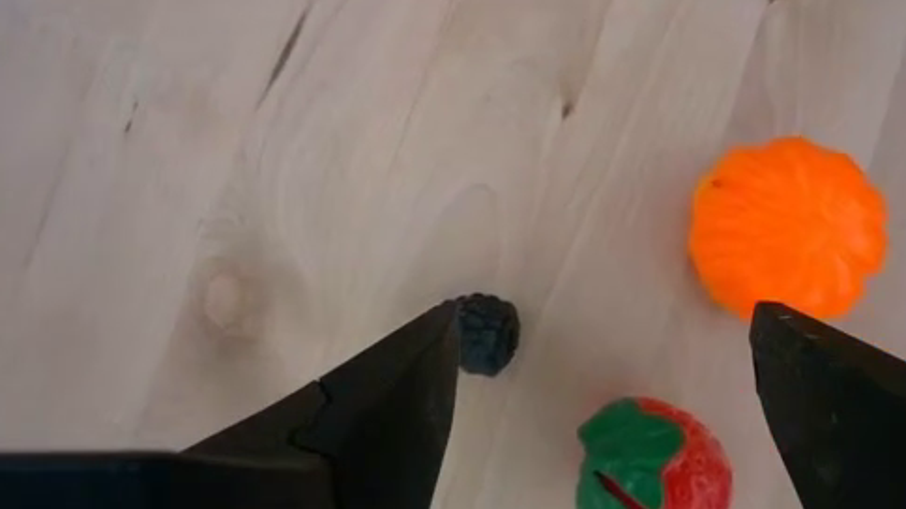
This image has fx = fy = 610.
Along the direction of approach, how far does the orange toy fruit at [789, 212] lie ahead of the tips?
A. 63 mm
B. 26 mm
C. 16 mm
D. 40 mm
D
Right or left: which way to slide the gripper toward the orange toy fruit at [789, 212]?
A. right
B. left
A
